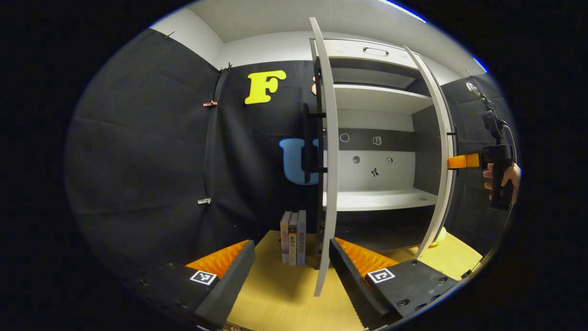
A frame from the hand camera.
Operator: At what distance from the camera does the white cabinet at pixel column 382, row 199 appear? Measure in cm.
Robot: 48.8 cm
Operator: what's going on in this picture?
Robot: a gripper with black and orange jaws is in front of an open white cabinet, with dark cloth hanging behind it and a few books standing nearby.
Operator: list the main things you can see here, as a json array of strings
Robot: ["open cabinet", "yellow letter f", "blue letter u", "books", "black cloth", "gripper jaws", "hand"]
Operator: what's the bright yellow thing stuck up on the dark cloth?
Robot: a letter f
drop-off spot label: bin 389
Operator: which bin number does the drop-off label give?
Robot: the label says bin 389.
